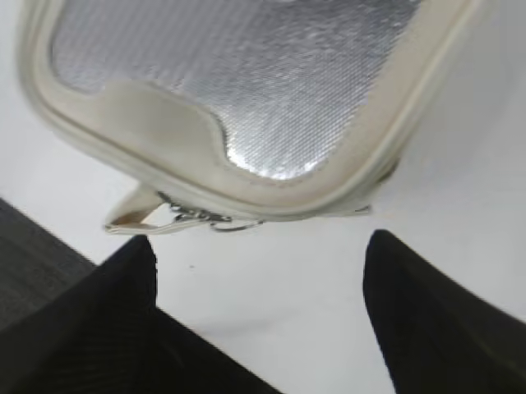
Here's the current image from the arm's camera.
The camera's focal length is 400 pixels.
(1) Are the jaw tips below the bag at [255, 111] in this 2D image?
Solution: Yes.
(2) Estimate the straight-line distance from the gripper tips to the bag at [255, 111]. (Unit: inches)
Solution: 2.1 in in a straight line.
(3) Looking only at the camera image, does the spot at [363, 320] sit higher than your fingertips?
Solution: No.
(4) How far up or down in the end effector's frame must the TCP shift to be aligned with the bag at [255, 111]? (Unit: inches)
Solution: It's 1.5 in up in the gripper's frame.
